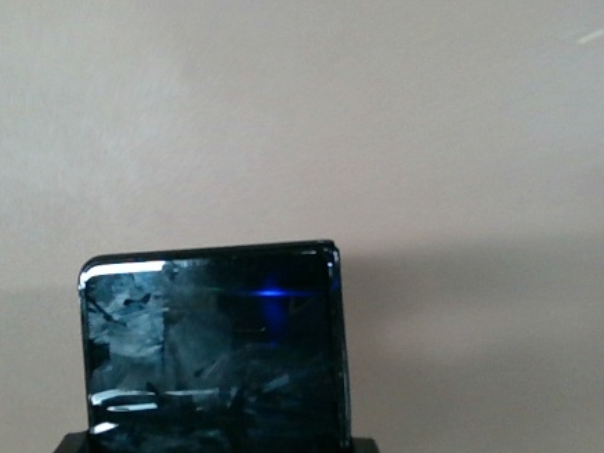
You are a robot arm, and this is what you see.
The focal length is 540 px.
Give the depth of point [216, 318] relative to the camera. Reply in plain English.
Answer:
About 0.14 m from the camera.
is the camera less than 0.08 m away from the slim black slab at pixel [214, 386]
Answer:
no
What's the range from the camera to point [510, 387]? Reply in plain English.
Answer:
Depth: 0.28 m.
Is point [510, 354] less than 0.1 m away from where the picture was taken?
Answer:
no
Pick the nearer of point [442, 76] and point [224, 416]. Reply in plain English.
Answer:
Pretty sure it's point [224, 416].
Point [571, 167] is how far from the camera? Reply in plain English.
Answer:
Roughly 0.27 m.
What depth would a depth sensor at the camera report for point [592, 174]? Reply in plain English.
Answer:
0.27 m from the camera.
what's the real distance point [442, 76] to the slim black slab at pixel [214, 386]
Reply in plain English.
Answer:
Somewhere around 0.19 m.
